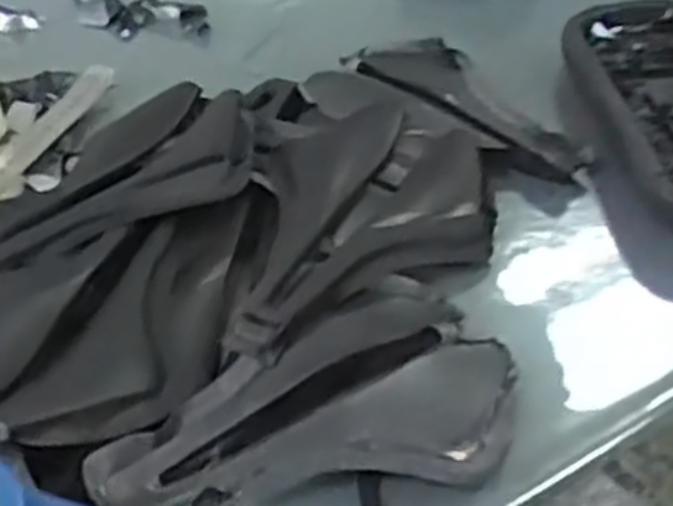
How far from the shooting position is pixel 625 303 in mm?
732

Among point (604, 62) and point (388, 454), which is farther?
point (604, 62)

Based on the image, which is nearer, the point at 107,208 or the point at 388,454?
the point at 388,454

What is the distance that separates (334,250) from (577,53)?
29.6 centimetres

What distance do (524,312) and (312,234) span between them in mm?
144

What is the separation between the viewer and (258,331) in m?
0.543

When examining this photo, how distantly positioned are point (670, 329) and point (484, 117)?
21.0 centimetres

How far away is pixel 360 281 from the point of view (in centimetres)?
59.8

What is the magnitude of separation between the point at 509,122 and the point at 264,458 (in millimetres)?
377

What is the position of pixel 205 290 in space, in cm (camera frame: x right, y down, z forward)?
(-8.1, 2.3, 59.9)

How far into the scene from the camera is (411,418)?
0.521 m

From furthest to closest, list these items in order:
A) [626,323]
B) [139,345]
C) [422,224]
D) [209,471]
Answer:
[626,323] → [422,224] → [139,345] → [209,471]

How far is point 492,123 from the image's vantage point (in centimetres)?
75.5

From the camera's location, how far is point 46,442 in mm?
485

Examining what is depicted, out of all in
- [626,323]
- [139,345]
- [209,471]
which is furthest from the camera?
[626,323]

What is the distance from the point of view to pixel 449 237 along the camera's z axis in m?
0.634

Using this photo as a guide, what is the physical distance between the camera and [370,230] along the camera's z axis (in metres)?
0.612

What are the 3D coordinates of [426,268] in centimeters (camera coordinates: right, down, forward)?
(5.7, 0.9, 62.3)

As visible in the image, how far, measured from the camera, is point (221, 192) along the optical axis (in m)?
0.642

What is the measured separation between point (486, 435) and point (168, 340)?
0.187 meters

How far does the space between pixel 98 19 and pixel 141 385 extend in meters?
0.504

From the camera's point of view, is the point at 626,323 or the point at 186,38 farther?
the point at 186,38

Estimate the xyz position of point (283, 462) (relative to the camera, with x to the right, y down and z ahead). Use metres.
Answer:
(-0.027, 0.105, 0.497)
